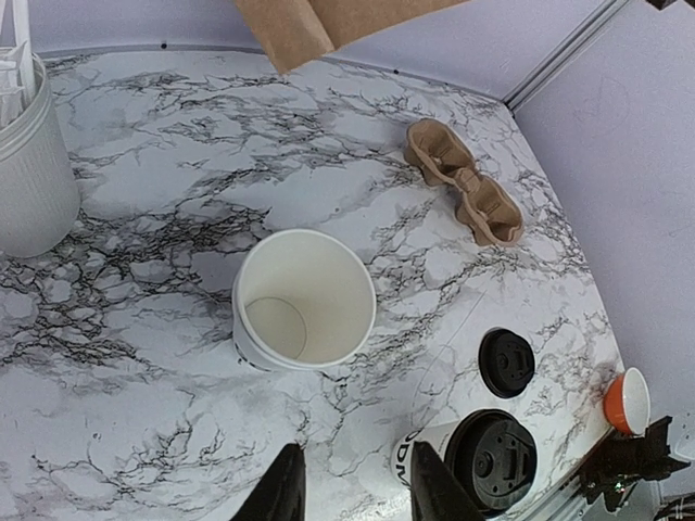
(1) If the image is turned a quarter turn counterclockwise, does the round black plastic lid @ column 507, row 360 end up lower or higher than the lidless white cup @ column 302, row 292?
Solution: higher
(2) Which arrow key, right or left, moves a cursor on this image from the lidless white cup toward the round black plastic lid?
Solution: right
